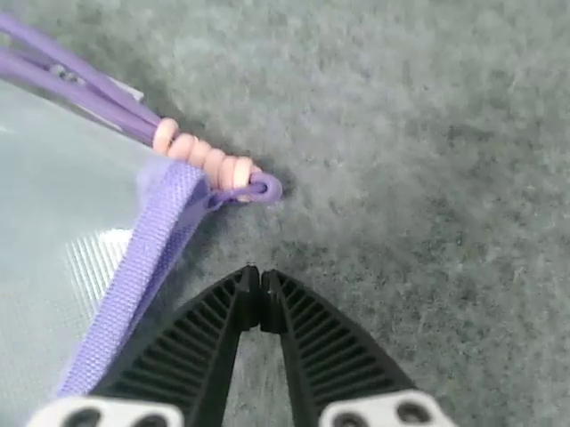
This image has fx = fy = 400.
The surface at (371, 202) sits 15.9 cm from the camera.
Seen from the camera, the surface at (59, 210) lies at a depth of 15.2 cm.
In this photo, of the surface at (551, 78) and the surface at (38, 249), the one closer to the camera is the surface at (38, 249).
